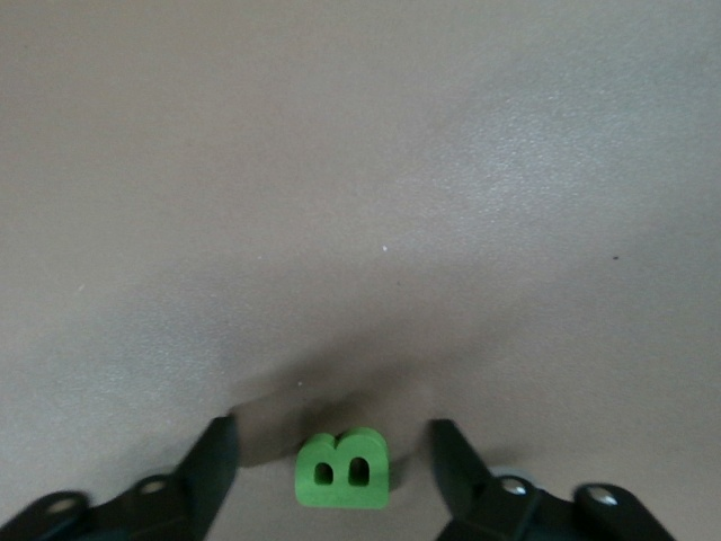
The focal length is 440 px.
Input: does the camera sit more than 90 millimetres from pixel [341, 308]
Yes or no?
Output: yes
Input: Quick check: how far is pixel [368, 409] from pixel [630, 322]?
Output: ~90 millimetres
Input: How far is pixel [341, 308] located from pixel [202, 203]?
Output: ~60 millimetres
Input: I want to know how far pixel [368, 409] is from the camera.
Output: ~149 millimetres
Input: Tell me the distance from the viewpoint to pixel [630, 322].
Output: ~140 millimetres
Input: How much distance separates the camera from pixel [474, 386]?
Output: ~145 millimetres
